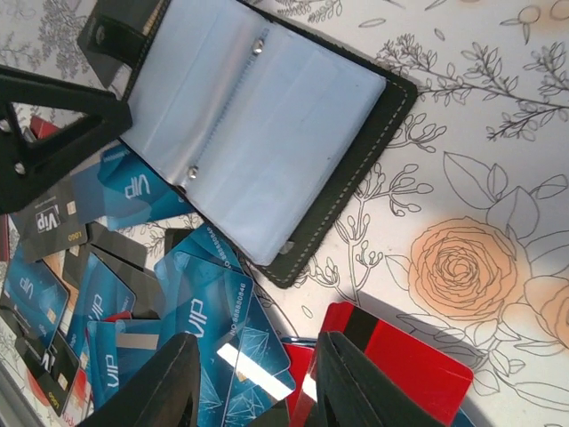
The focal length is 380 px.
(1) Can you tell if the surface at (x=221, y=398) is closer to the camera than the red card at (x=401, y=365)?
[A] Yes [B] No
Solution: [B] No
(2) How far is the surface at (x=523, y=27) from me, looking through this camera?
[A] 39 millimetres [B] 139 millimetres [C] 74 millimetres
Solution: [B] 139 millimetres
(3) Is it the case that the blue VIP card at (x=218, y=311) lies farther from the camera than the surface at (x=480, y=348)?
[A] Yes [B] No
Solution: [A] Yes
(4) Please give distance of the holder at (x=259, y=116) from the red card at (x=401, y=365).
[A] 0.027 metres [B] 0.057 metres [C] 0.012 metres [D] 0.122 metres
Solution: [D] 0.122 metres
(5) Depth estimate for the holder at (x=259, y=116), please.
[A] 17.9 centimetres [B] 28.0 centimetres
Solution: [A] 17.9 centimetres
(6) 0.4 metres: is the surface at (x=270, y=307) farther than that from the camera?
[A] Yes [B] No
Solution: [B] No
